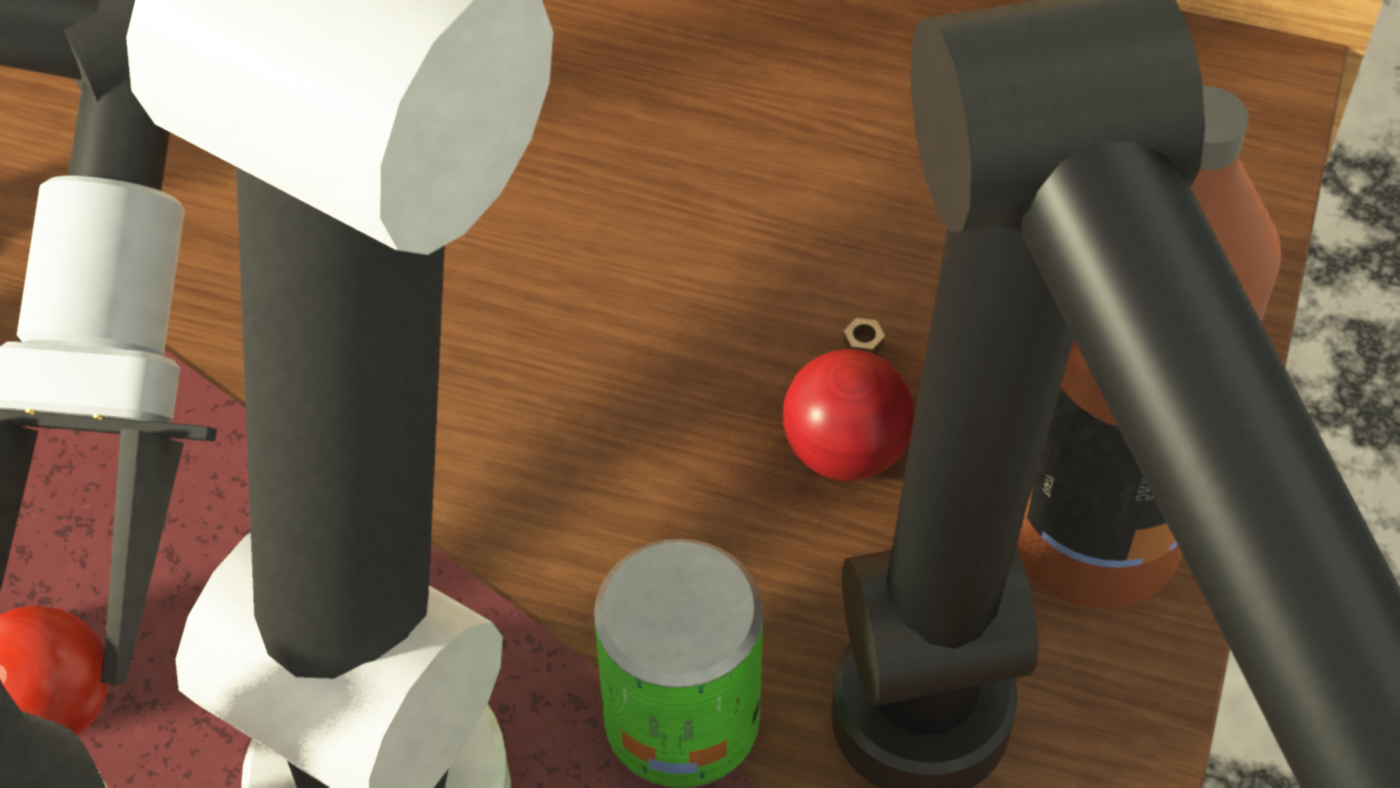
The 3D distance between the nut at pixel [865, 330] and the ball at pixel [848, 415] comes to 4 inches.
The 3D distance between pixel [83, 486] and the can at pixel [680, 661] comes to 14 inches.
The 3D distance between pixel [1010, 214] and pixel [194, 434] comes to 17 inches.
The 3D distance between pixel [1032, 151] and pixel [1324, 270] comes to 64 inches.
The 3D distance between pixel [1027, 614] and pixel [484, 783] comes to 10 inches.
The depth at the nut at pixel [865, 330] is 46 inches.
The range from the camera to pixel [1027, 614] is 36 inches.
Measured from the camera, the ball at pixel [848, 415] is 42 inches away.
